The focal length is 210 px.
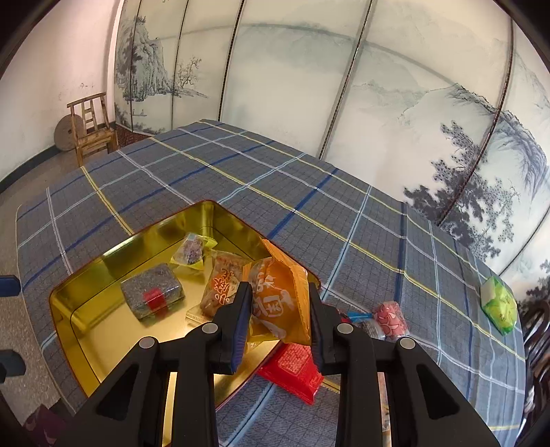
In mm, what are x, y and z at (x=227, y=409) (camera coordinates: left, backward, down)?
(43, -136, 156)

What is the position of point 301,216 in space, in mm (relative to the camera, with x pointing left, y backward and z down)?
(-44, -357, -28)

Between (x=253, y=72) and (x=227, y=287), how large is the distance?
0.806 meters

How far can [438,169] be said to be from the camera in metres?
0.509

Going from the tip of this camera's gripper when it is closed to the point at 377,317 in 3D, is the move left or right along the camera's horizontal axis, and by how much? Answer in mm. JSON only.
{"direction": "right", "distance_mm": 123}

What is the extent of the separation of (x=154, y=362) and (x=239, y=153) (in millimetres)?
501

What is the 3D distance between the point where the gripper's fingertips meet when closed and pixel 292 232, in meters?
0.198

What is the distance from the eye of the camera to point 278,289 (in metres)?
0.098

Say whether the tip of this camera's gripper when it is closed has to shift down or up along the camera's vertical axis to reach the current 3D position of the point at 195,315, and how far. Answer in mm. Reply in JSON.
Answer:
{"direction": "down", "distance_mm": 48}

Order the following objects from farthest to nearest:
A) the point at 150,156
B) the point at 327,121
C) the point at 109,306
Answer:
the point at 327,121 → the point at 150,156 → the point at 109,306

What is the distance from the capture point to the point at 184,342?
0.221 feet

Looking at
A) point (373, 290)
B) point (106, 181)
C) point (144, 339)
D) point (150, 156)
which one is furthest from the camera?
point (150, 156)

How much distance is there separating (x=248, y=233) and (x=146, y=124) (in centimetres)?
152.7

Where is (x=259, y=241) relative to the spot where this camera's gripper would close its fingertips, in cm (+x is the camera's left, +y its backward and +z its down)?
(2.0, -10.9, -2.8)

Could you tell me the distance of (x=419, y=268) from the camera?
1.087 ft

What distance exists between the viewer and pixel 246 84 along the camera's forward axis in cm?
68.5

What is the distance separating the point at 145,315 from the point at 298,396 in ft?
0.560

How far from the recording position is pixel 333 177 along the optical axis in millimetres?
506

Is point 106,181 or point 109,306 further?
point 106,181

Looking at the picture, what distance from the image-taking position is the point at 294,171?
18.79 inches

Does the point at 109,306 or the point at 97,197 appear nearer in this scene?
the point at 109,306

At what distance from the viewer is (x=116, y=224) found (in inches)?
9.83

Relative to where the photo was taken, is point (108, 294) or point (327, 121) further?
point (327, 121)

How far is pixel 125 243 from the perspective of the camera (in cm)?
18.1

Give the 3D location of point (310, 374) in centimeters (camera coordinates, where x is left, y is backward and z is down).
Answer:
(-3.3, -16.6, 13.4)

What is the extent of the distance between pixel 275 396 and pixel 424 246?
42.4 centimetres

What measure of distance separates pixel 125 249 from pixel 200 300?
0.330ft
